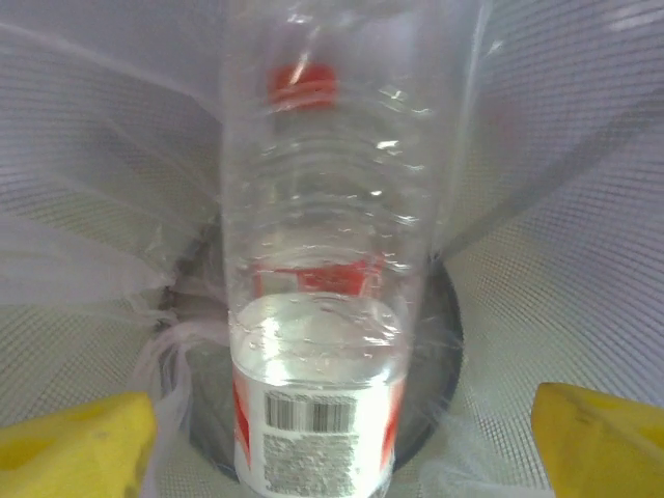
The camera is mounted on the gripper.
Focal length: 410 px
**Question:** Point column 564, row 449 is how far from the camera?
[A] 0.082 m
[B] 0.011 m
[C] 0.042 m
[D] 0.022 m
**Answer:** [A]

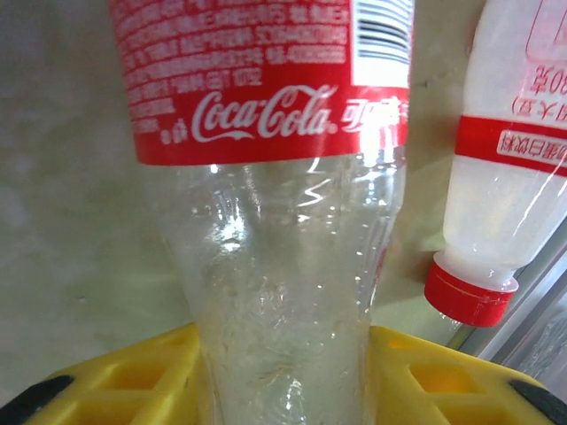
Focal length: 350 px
**Question:** Point column 251, row 256 is how far from the camera?
[A] 0.450 m
[B] 0.130 m
[C] 0.242 m
[D] 0.070 m
**Answer:** [D]

